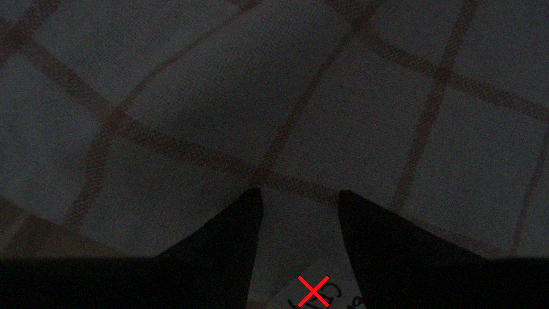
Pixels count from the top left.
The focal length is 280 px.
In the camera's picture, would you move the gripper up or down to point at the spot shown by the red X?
Needs to go down.
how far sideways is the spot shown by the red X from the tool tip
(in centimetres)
Roughly 0.5 cm right for the spot shown by the red X.
